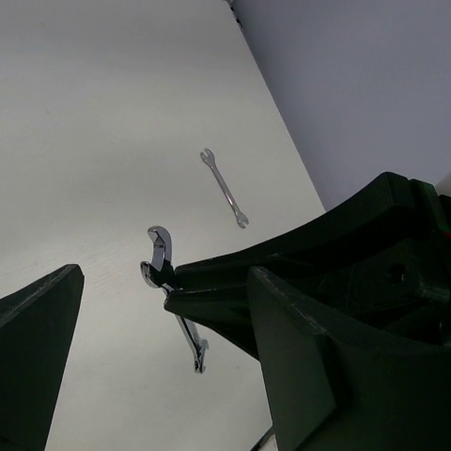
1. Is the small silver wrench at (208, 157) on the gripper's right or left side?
Right.
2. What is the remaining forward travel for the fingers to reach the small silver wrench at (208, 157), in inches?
14.5 inches.
